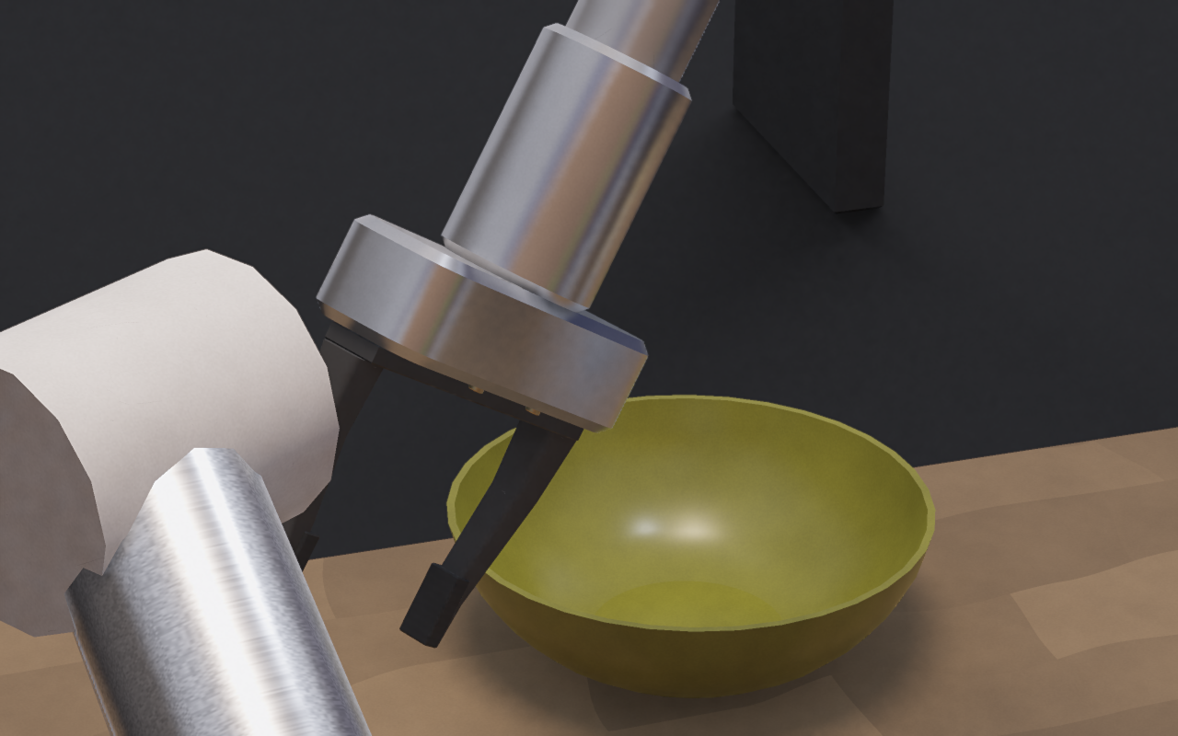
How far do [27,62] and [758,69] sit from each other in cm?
83.1

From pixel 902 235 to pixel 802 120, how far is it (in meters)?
0.178

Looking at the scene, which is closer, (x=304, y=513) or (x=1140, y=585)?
(x=304, y=513)

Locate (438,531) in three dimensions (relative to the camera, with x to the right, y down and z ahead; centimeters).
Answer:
(-12.9, 14.0, 312.0)

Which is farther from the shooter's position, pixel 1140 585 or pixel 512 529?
pixel 1140 585

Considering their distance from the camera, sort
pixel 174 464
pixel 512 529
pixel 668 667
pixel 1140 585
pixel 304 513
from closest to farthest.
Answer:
pixel 174 464 < pixel 304 513 < pixel 512 529 < pixel 668 667 < pixel 1140 585

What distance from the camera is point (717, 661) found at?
1348 mm

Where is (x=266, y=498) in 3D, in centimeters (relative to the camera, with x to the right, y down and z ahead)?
(-7.6, 3.1, 85.5)

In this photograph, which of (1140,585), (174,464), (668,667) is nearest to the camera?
(174,464)

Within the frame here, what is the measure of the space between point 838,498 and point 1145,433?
0.634ft

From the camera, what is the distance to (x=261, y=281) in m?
0.876

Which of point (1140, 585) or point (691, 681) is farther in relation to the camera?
point (1140, 585)

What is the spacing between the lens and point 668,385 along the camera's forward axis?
11.051 feet

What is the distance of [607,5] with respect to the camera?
3.711ft

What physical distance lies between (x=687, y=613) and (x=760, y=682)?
0.306 feet

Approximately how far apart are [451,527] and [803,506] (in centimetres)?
16.4

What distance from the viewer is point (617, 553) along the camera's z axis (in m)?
1.487

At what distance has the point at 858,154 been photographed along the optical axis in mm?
3690

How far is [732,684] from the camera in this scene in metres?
1.365

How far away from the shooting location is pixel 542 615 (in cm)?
135.7

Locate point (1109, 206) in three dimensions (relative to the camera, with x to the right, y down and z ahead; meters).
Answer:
(0.533, -0.165, 3.739)

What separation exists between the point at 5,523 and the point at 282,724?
9.1cm

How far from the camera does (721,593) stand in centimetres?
147.1
